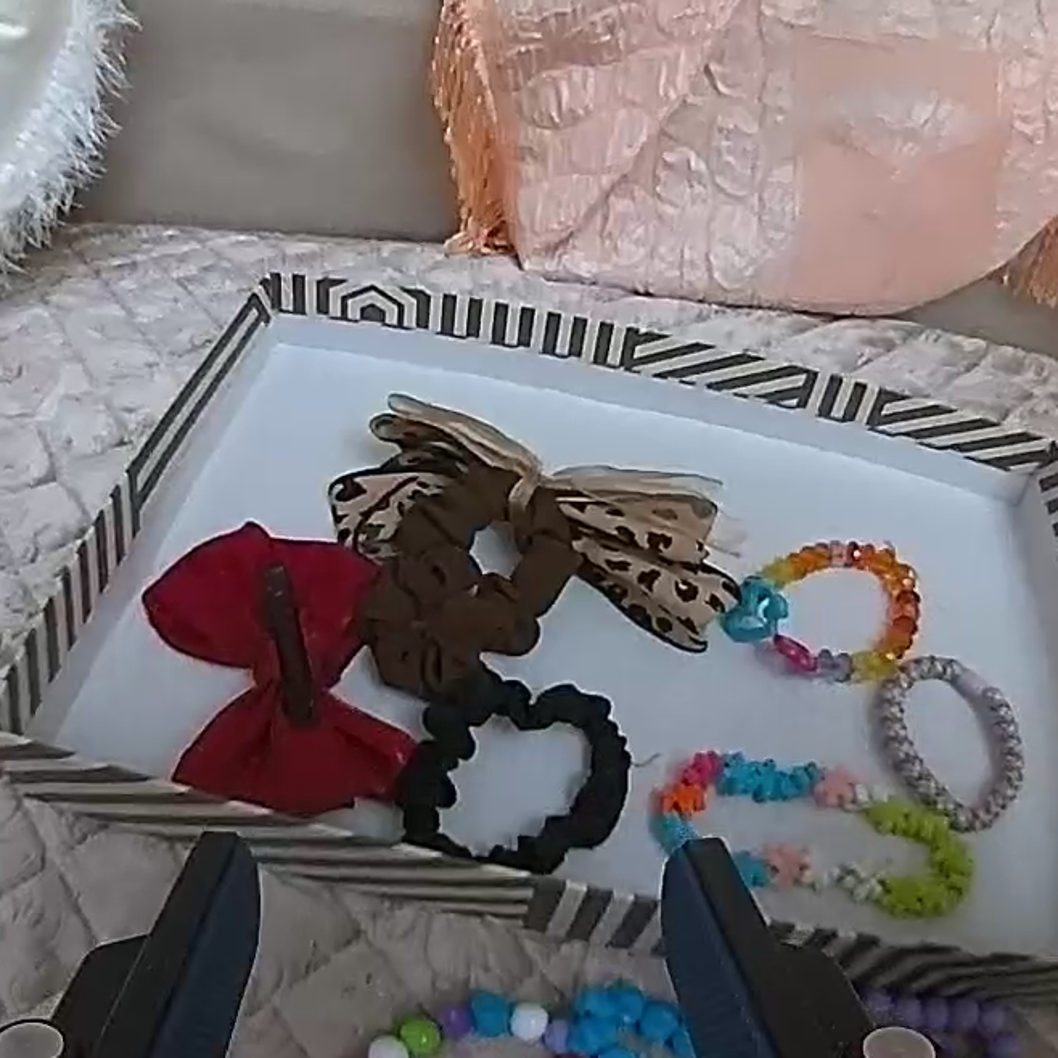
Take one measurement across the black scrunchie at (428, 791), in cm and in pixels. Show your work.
Physical span ≈ 5.8 cm
Edges: (416, 750), (626, 796)
Span in pixels = √((626 - 416)² + (796 - 750)²) = 215 px
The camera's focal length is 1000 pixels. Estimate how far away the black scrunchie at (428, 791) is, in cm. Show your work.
Depth = focal length × physical span / span in pixels = 1000 × 5.8 / 215 = 27.0 cm
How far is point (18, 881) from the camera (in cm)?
24.8
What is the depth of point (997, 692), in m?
0.294
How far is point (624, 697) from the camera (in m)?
0.297
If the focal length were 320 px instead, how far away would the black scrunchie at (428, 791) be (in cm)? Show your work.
Depth = focal length × physical span / span in pixels = 320 × 5.8 / 215 = 8.6 cm
